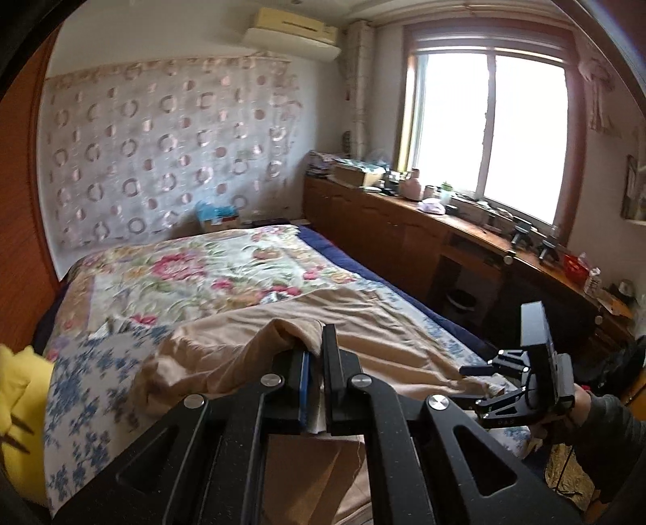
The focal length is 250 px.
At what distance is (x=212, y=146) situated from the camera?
1690mm

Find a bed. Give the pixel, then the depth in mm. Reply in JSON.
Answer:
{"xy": [210, 275], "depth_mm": 1000}

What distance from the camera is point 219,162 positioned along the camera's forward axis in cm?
178.8

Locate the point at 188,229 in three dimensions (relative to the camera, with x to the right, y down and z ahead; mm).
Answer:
(-1059, -345, 1868)

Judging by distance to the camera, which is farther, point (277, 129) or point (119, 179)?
point (277, 129)

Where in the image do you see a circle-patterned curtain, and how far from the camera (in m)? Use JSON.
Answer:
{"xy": [161, 149], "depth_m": 1.453}

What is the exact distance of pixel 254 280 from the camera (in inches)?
39.51

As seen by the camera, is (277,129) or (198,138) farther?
(277,129)

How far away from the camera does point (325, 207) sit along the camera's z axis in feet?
6.968

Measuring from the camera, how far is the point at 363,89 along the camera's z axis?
176.3 centimetres

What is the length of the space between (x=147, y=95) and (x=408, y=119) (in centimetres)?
207.4

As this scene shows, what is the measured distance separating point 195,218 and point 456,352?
79.76 inches

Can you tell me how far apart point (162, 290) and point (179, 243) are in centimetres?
49.0

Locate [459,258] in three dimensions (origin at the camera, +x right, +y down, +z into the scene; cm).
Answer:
(81.8, -7.7, 127.1)

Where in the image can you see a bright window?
[489,129]

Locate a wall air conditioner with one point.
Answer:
(291, 32)

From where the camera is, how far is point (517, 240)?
104.5 cm

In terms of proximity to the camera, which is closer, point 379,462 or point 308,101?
point 379,462

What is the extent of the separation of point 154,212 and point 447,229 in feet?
6.777

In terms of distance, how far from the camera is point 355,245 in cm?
194.5

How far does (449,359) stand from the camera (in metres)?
0.355
